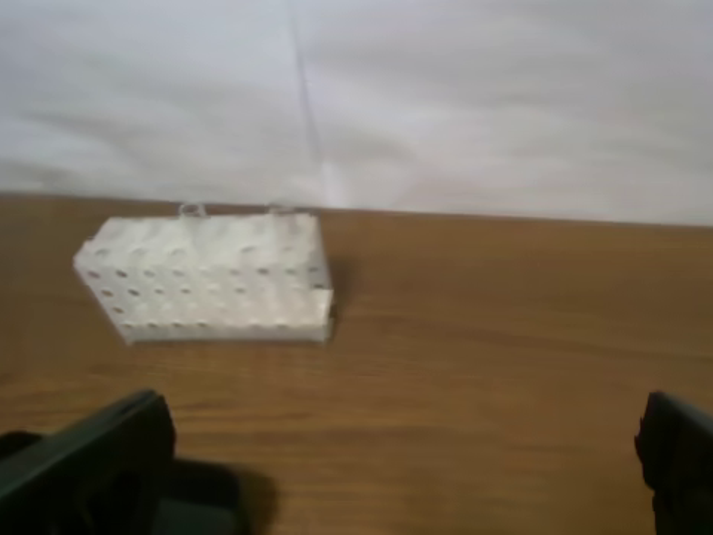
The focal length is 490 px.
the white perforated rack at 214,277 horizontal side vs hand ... left
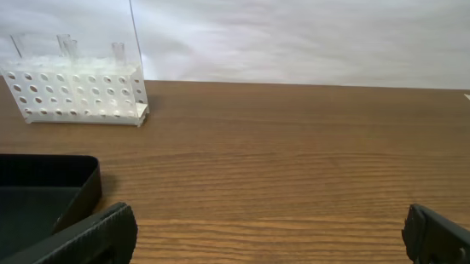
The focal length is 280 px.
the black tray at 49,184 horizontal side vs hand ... left
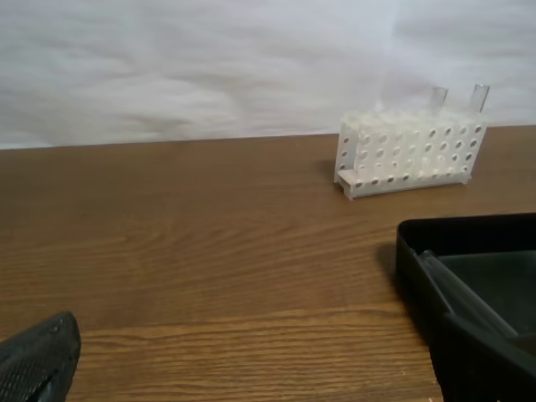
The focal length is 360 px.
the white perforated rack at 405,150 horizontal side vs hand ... right
